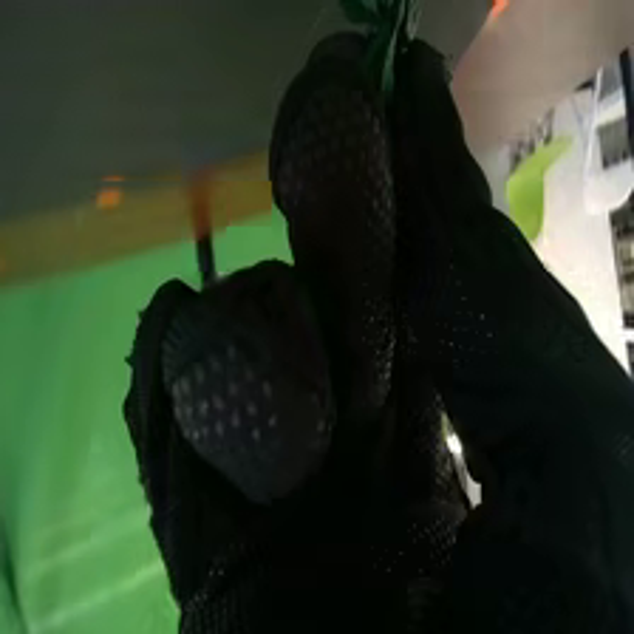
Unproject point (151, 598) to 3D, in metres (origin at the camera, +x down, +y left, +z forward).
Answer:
(0.579, 0.612, 1.150)

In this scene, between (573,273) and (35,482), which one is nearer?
(35,482)

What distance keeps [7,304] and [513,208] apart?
294.1cm

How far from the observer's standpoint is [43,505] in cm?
106.1

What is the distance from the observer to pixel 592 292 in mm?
2535

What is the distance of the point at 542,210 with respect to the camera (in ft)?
8.505

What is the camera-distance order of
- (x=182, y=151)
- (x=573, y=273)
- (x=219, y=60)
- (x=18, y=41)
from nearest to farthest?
(x=18, y=41), (x=219, y=60), (x=182, y=151), (x=573, y=273)

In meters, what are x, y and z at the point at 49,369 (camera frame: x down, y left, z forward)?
(0.103, 0.908, 1.063)

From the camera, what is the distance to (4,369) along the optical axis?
3.375 ft

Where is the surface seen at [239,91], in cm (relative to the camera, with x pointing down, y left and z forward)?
(-9.0, 5.8, 22.8)

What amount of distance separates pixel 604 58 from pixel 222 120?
0.432 m

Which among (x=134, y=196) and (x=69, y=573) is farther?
(x=69, y=573)

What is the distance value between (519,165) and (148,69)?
2968 mm

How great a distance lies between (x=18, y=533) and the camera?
103.6 centimetres

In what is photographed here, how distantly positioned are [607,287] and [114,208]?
11.136ft

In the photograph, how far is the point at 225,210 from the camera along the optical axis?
0.381m

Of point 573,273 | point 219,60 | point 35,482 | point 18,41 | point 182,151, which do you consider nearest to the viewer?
point 18,41

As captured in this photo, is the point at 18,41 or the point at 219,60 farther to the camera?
the point at 219,60

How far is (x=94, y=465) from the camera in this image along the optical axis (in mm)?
1111

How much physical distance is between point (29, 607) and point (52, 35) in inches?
52.84

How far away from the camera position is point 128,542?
1.134m

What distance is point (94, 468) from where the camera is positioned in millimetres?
1111

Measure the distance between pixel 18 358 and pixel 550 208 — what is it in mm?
3286
